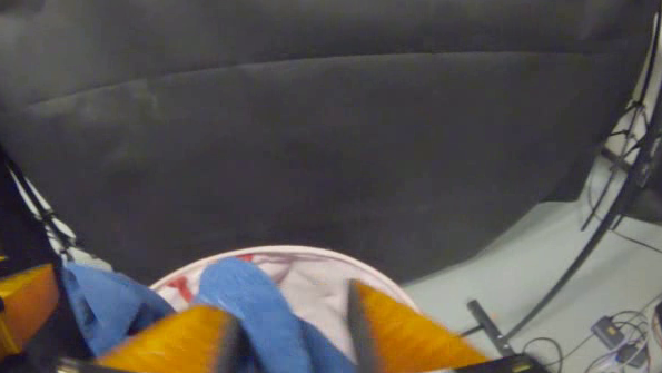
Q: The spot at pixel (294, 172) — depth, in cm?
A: 58.0 cm
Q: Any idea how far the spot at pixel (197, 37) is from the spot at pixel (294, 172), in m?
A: 0.284 m
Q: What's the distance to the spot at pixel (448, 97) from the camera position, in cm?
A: 54.1 cm
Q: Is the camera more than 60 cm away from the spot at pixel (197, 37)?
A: No
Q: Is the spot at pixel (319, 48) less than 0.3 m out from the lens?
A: No
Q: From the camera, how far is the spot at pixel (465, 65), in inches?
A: 20.0 in
